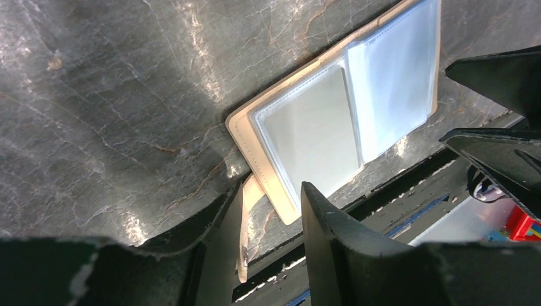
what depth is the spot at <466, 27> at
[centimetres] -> 20.8 centimetres
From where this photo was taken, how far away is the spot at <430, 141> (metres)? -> 0.267 metres
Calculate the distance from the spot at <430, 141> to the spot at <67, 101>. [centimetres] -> 28.1 centimetres
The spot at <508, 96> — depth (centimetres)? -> 20.5 centimetres
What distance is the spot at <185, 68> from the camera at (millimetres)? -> 114 millimetres
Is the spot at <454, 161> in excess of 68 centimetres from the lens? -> nope
